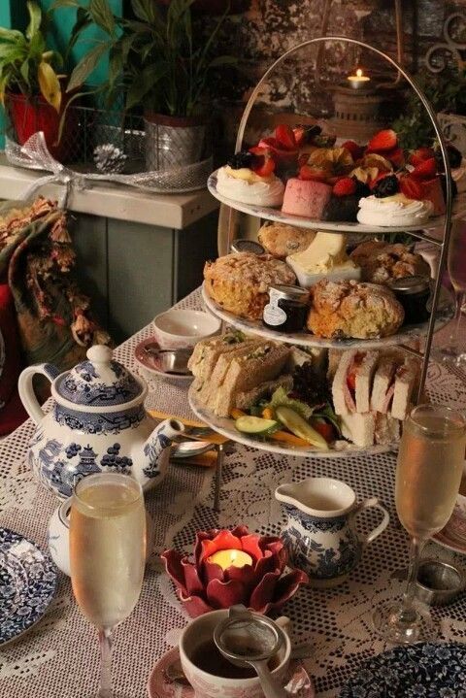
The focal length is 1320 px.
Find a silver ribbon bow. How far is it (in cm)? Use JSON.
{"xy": [83, 180], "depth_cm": 207.1}
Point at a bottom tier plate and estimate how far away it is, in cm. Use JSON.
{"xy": [279, 446], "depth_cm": 116.3}
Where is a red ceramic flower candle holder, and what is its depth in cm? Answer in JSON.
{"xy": [233, 577], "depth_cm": 101.9}
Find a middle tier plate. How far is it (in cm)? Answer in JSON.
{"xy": [334, 343], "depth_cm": 114.5}
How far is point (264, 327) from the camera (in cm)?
116.4
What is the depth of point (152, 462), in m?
1.130
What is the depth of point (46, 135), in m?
2.108
